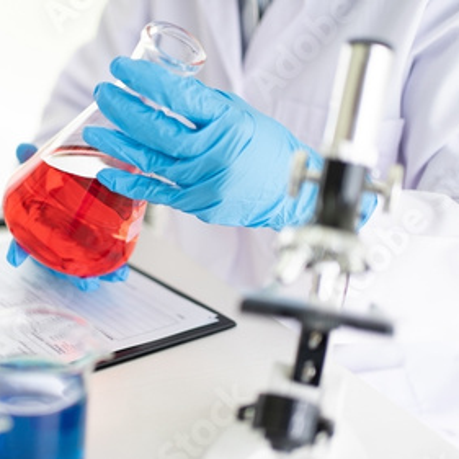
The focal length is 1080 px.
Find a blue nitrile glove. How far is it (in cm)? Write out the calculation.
Position in the image: (201, 152)
Edge pixels: (97, 100), (368, 214)
Apparent size = √((368 − 97)² + (214 − 100)²) = 294 px
Actual size ≈ 17.5 cm
Depth = focal length × actual size ÷ apparent size = 1080 × 17.5 ÷ 294 = 64.3 cm
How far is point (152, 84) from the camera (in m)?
0.60
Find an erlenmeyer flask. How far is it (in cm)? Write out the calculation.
Position in the image: (72, 185)
Edge pixels: (43, 263), (173, 25)
Apparent size = √((173 − 43)² + (263 − 25)²) = 271 px
Actual size ≈ 15.7 cm
Depth = focal length × actual size ÷ apparent size = 1080 × 15.7 ÷ 271 = 62.6 cm
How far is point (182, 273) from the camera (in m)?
0.75
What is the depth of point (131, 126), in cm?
61.9
